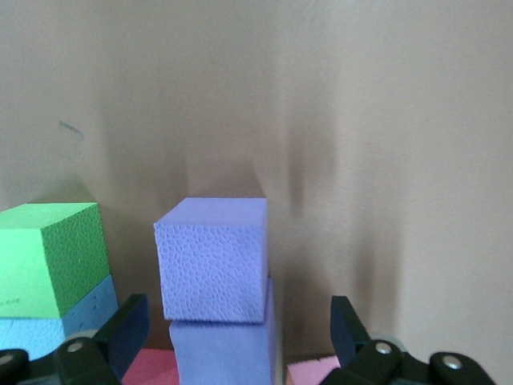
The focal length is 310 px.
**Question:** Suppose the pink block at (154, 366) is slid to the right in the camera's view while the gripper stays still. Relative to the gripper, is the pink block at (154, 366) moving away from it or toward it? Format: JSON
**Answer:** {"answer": "toward it"}

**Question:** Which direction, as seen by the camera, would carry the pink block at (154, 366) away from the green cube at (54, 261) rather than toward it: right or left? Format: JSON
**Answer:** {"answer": "right"}

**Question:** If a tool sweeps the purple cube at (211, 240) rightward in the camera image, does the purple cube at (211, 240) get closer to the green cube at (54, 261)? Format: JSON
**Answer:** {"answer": "no"}

